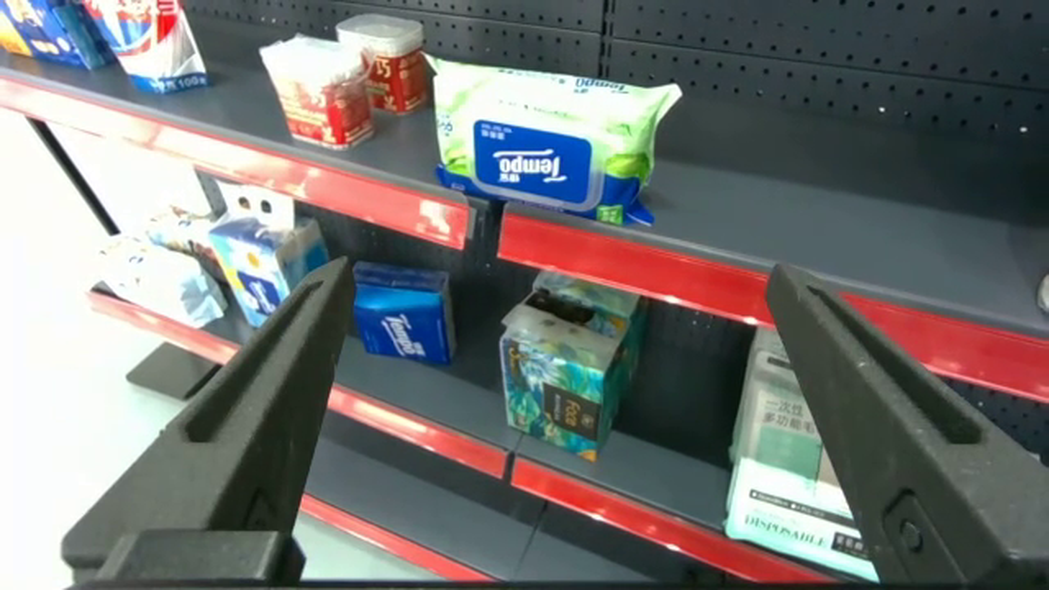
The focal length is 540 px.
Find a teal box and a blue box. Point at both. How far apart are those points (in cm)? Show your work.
Teal box: at (267, 256), depth ≈ 70.4 cm
Blue box: at (402, 304), depth ≈ 72.2 cm
Difference in the image plane ≈ 18.3 cm
Depth difference = 72.2 - 70.4 = 1.8 cm
Straight-line distance = √(difference in the image plane² + depth difference²) = √(18.3² + 1.8²) = 18.4 cm
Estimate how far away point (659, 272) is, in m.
0.417
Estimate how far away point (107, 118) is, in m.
0.591
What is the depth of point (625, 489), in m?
0.664
